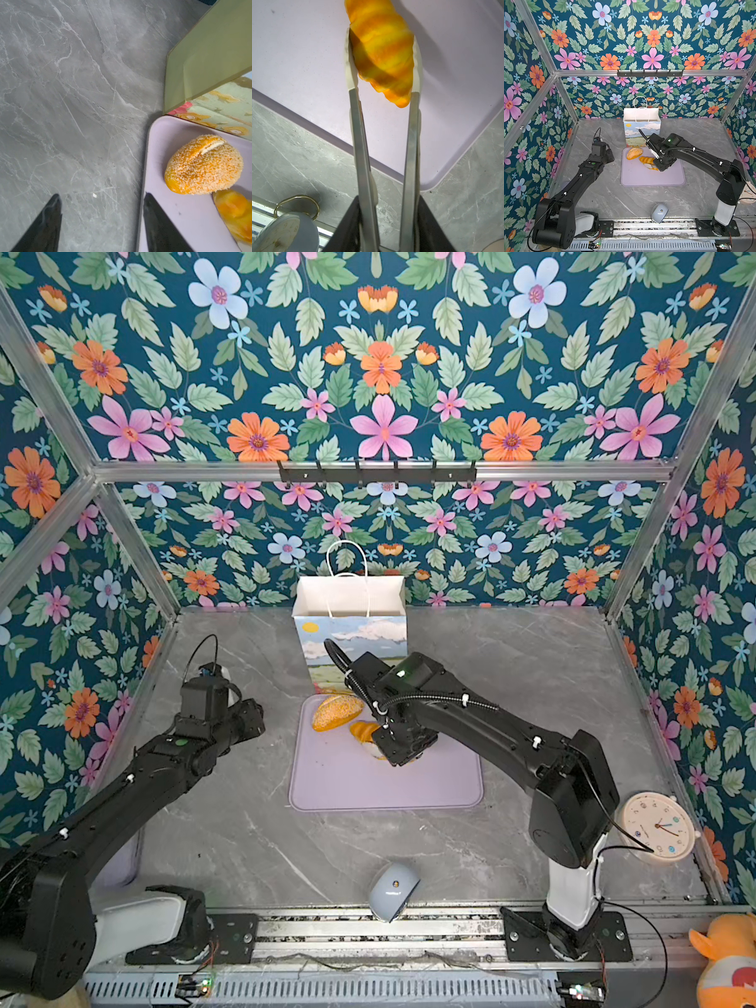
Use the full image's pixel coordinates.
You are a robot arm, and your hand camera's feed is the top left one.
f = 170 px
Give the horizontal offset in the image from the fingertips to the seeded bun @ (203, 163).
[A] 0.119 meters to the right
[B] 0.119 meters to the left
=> A
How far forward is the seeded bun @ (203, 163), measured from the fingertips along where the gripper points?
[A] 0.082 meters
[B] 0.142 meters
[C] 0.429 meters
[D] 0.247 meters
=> A
